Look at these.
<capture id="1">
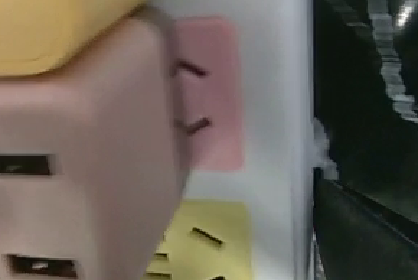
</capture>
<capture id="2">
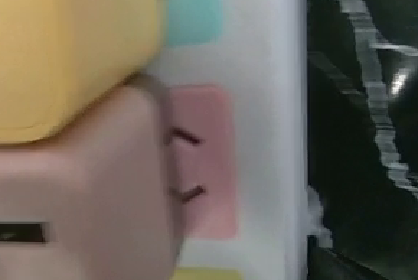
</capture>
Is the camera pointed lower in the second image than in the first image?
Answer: No
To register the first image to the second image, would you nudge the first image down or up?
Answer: Down
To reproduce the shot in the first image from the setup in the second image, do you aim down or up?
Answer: Down
